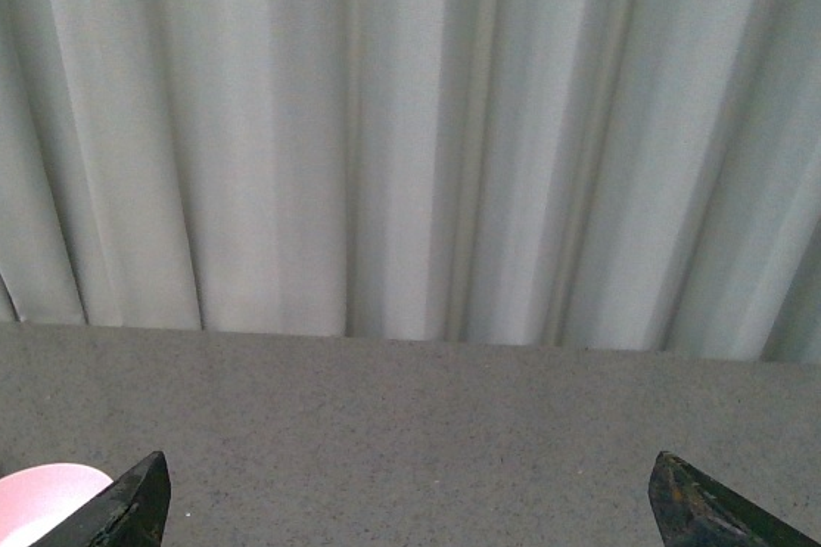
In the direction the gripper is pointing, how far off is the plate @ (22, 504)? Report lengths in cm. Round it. Something like 23 centimetres.
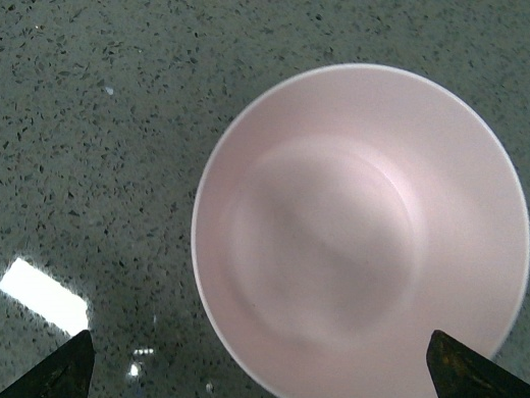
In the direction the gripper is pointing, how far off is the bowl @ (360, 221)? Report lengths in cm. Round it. Something like 8 centimetres.
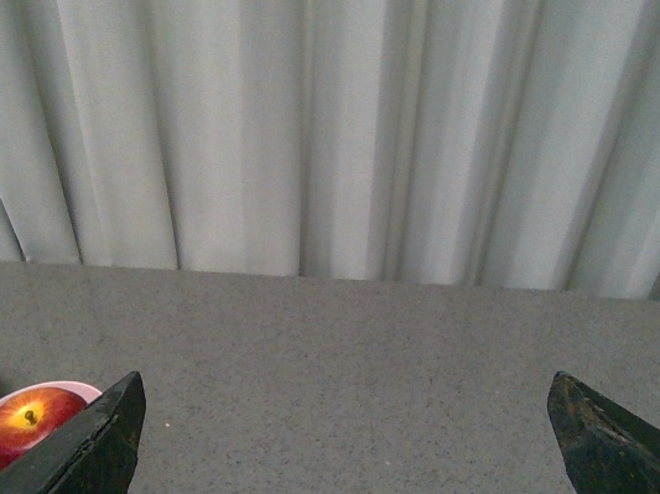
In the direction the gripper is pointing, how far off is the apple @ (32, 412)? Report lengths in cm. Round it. Something like 18 centimetres.
